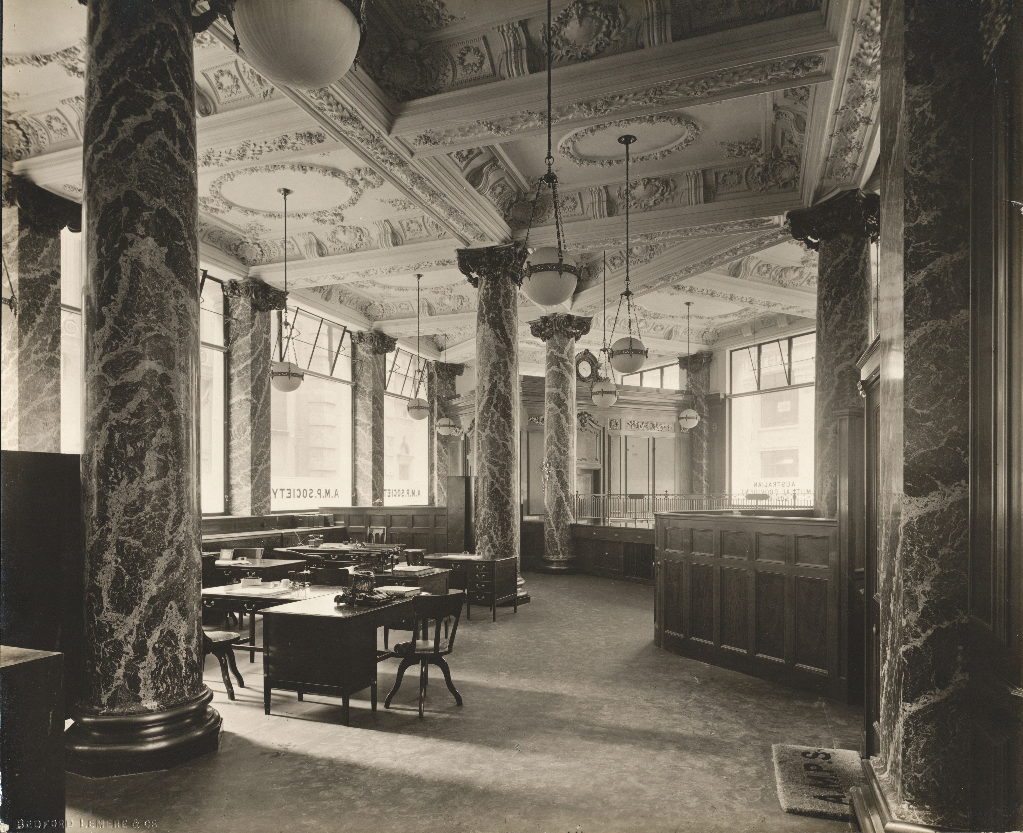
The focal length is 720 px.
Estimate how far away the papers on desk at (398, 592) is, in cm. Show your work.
Edges: (375, 590), (422, 590)
True size ≈ 39.8 cm
Size in the image = 422 - 375 = 47 px
Depth = focal length × true size / size in the image = 720 × 39.8 / 47 = 609.7 cm
